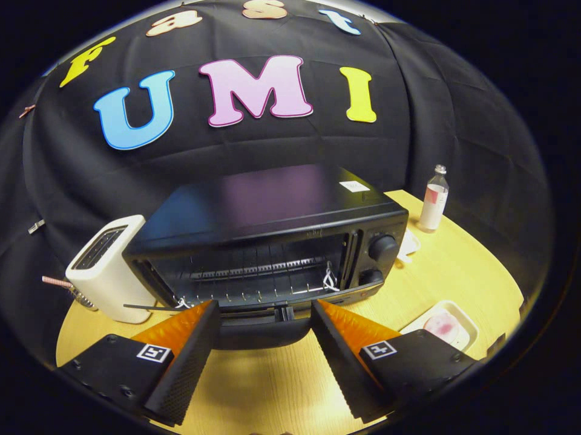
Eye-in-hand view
pixel <225, 95> distance to camera ... 488 millimetres
farther one between pixel <255, 161> and the black toaster oven seen at <269, 241> ... Pixel <255, 161>
camera range to the white toaster seen at <109, 269> ... 175 millimetres
pixel <259, 157> camera range ... 633 millimetres
pixel <252, 151> range from camera ... 613 millimetres
depth of pixel <271, 206> ... 212 millimetres
dist the white toaster seen at <109, 269> to pixel <213, 234> ... 184 millimetres
